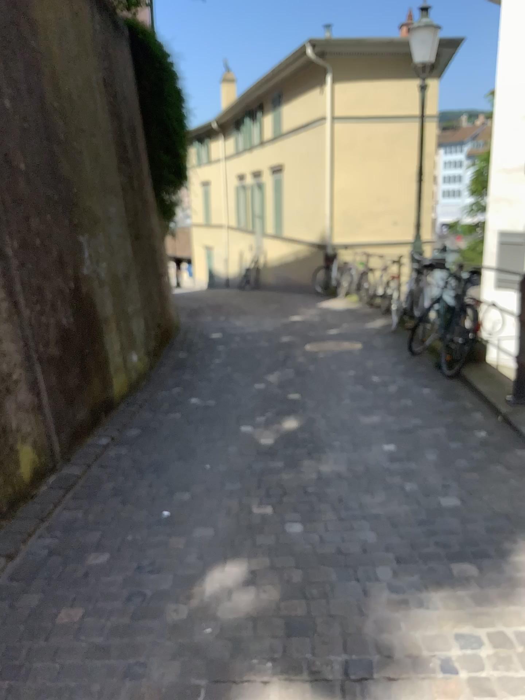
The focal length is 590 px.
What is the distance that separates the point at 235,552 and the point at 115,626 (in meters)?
0.62

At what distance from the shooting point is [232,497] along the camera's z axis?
3.13 m

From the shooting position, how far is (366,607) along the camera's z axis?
2156mm

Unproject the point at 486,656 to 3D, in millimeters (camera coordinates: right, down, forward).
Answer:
(709, 980, 1879)

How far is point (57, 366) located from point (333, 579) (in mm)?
2184

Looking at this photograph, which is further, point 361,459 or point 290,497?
point 361,459

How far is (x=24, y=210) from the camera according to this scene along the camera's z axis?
135 inches

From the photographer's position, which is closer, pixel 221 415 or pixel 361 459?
pixel 361 459

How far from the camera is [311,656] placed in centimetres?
193

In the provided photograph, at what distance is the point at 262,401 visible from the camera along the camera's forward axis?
494 cm

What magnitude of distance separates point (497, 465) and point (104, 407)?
2.86m

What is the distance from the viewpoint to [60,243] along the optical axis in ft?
13.0

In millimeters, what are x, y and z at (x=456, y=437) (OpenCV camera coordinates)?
(1245, 578, 3812)

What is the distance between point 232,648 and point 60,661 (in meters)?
0.58

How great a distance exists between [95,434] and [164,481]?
102cm

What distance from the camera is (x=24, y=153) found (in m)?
3.48

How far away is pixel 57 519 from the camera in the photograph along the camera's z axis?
2965mm

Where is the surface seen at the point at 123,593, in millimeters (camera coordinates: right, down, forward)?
(-554, 968, 2330)

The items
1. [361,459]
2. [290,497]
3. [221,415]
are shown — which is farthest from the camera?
[221,415]

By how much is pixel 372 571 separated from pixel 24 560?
1.51m

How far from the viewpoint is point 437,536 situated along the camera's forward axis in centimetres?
261

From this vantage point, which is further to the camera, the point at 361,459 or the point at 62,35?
the point at 62,35

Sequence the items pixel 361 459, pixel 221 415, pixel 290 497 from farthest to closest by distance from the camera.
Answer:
1. pixel 221 415
2. pixel 361 459
3. pixel 290 497
